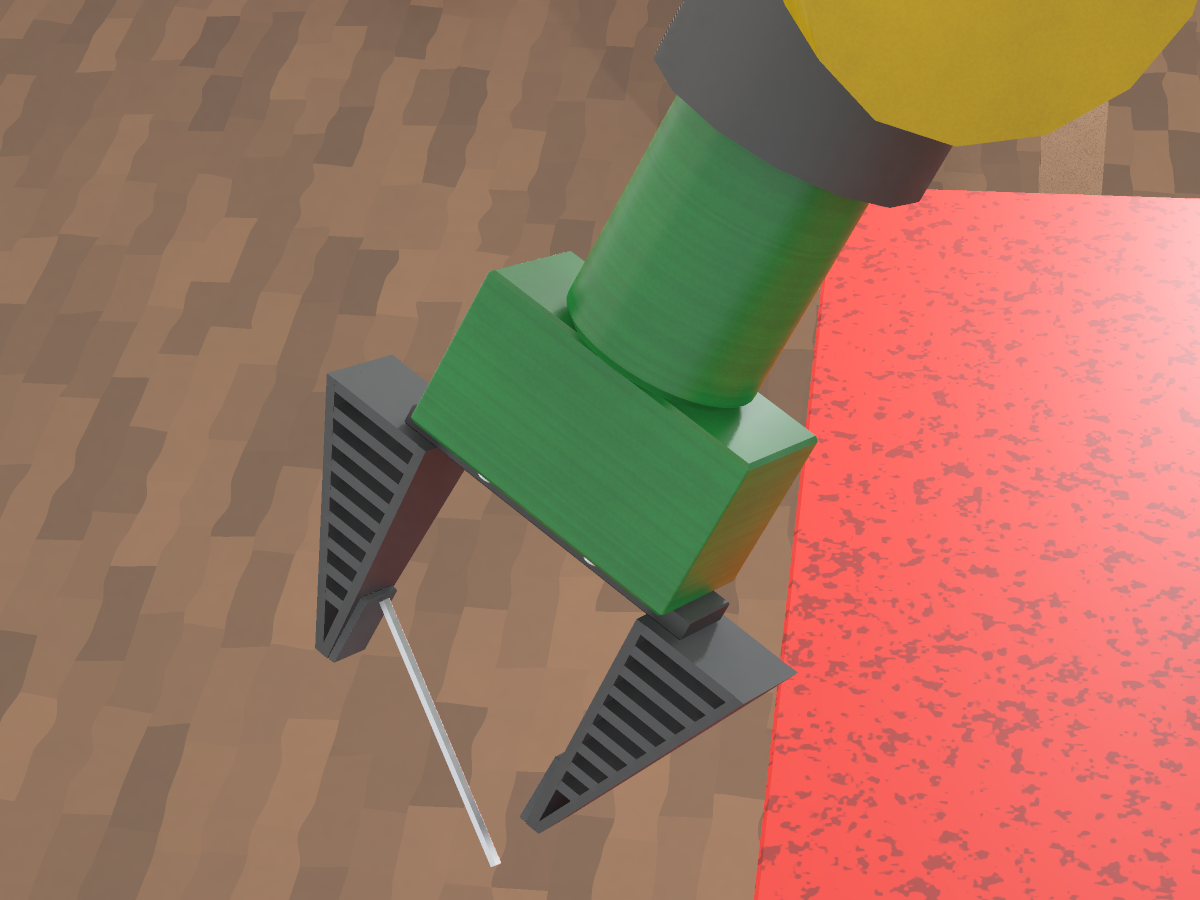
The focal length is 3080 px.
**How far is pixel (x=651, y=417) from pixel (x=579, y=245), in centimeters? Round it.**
261 centimeters

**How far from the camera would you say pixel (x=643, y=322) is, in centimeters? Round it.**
71 centimeters

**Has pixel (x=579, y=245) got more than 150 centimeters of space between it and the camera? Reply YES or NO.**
YES

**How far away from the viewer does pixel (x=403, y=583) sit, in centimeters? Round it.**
283 centimeters

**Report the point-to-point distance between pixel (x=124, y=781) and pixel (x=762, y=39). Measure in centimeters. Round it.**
202 centimeters

